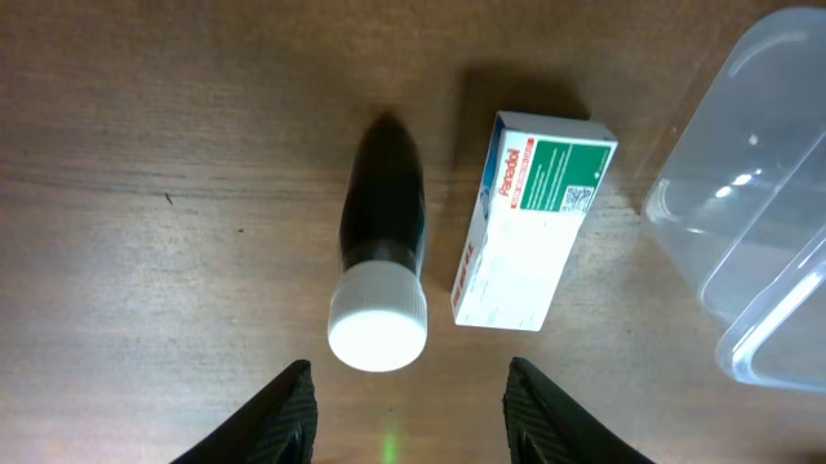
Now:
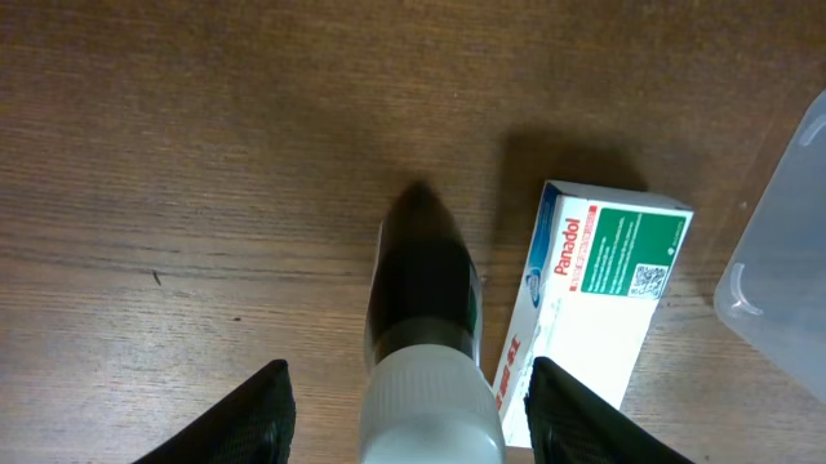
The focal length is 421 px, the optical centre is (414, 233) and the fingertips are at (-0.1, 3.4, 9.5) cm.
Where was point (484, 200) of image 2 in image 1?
[444, 128]
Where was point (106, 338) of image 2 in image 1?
[134, 247]
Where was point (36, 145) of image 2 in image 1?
[44, 87]
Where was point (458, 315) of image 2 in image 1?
[405, 237]
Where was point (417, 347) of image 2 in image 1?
[372, 262]
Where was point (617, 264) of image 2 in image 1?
[551, 186]
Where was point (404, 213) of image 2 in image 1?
[369, 147]
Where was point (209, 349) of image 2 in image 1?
[220, 255]
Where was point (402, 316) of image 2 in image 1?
[363, 237]
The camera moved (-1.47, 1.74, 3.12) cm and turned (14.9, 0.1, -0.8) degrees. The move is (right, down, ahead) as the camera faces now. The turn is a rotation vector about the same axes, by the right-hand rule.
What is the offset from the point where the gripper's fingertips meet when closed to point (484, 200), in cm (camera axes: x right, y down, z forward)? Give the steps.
Same point in image 1: (444, 128)
Lens distortion: small
Corrected for the turn = (444, 128) rotated by (-14.9, -0.1, 0.8) degrees = (443, 240)
Parallax in x = 443 - 484 = -41 px
Pixels from centre = 443 - 414 = 29 px
Depth = (focal length * move right - pixels from centre * move ahead) / parallax = (421 * (-1.47) - 29 * 3.12) / (-41) = (-618.87 - 90.48) / (-41) = -709.35 / (-41) = 17.3 cm
Right of the camera = (x - centre x) * depth / focal length = (484 - 414) * 17.3 / 421 = 2.9 cm
Down from the camera = (y - centre y) * depth / focal length = (200 - 233) * 17.3 / 421 = -1.4 cm
Offset = (right, down, depth) - fingertips = (2.9, -1.4, 17.3) - (-0.1, 3.4, 9.5) = (3.0, -4.8, 7.8) cm
Between the fingers? no
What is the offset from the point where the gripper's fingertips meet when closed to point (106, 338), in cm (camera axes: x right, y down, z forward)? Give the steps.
Same point in image 1: (134, 247)
Lens distortion: small
Corrected for the turn = (134, 247) rotated by (-14.9, -0.1, 0.8) degrees = (120, 356)
Parallax in y = 356 - 338 = 18 px
Pixels from centre = 356 - 233 = 123 px
Depth = (focal length * move down - pixels from centre * move ahead) / parallax = (421 * 1.74 - 123 * 3.12) / 18 = (732.54 - 383.76) / 18 = 348.78 / 18 = 19.4 cm
Right of the camera: about -14.4 cm
Down from the camera: about 4.9 cm
Offset = (right, down, depth) - fingertips = (-14.4, 4.9, 19.4) - (-0.1, 3.4, 9.5) = (-14.3, 1.5, 9.9) cm
Between the fingers? no
